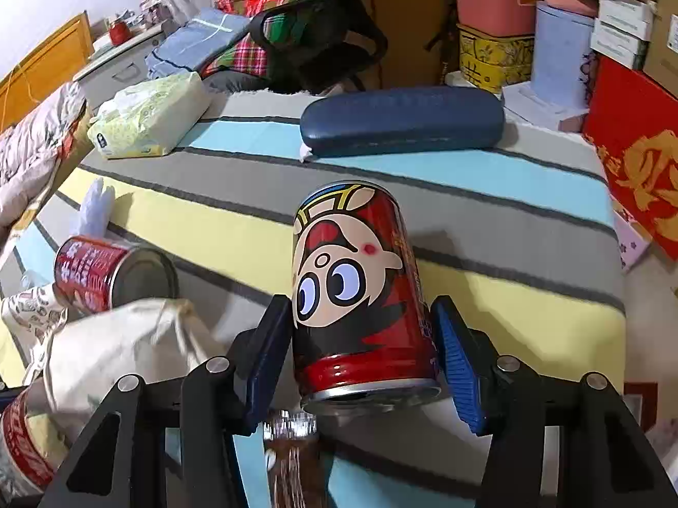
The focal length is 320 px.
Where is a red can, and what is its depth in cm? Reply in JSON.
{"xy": [364, 346], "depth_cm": 8.9}
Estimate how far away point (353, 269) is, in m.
0.104
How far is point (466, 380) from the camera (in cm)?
7.2
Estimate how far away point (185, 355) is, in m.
0.093
